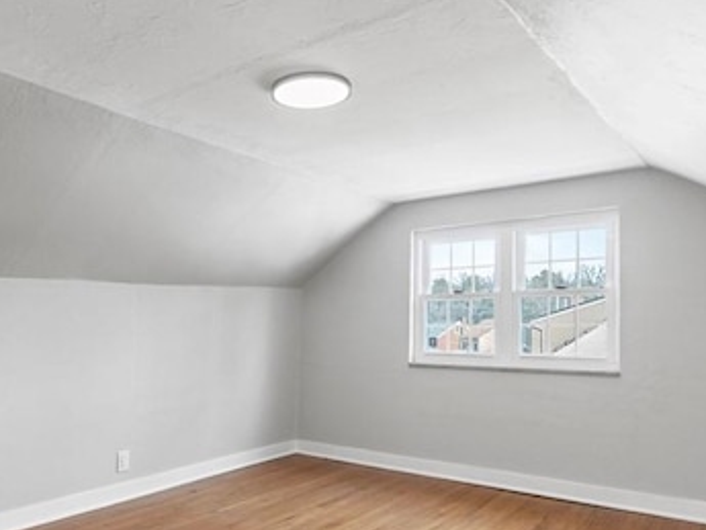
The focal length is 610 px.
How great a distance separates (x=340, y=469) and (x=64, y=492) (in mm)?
2326

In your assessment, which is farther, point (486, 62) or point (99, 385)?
point (99, 385)

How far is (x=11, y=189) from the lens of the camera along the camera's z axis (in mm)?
2884

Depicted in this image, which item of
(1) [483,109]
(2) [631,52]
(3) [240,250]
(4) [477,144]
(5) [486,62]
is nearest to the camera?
(2) [631,52]

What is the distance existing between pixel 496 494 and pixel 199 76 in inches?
141

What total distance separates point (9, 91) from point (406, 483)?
382 centimetres

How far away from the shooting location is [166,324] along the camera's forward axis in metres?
4.44

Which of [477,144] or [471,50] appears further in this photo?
[477,144]

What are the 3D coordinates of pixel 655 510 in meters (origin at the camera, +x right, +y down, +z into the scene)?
(1.94, 1.62, 4.19)

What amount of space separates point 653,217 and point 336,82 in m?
2.77

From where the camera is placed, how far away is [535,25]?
2.26m

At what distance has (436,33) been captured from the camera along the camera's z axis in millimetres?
2345

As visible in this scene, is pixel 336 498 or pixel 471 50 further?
pixel 336 498

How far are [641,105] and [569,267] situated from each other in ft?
7.00

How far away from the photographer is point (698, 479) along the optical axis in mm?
4110

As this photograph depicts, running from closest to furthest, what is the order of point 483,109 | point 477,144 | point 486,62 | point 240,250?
point 486,62 → point 483,109 → point 477,144 → point 240,250

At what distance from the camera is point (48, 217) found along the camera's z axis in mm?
3179

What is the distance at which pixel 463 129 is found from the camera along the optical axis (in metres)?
3.46

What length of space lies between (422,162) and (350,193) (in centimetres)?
86

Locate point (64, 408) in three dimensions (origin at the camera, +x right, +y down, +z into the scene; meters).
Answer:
(-1.85, 0.91, 3.62)

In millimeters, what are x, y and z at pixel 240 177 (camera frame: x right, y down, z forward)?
(-725, -547, 3857)

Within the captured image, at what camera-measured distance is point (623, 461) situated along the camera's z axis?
171 inches

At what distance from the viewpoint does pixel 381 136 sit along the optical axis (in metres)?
3.50
